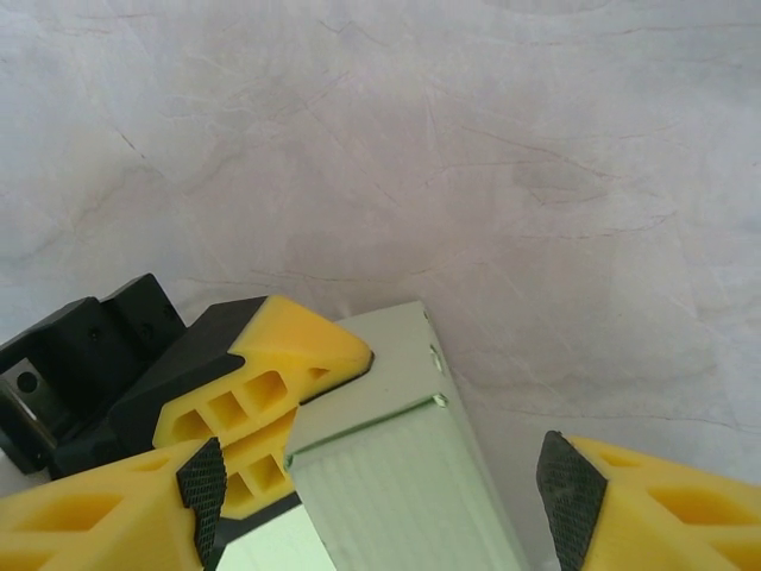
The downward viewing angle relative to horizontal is 67°.
